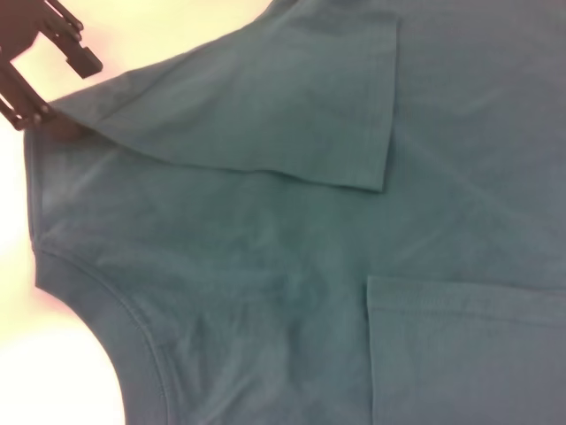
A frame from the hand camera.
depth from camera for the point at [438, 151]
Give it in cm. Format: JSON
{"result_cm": 38.7}

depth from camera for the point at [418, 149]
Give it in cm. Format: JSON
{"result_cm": 38.9}

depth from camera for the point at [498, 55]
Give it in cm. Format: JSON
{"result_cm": 44.2}

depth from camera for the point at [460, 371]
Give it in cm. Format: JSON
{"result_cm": 30.1}

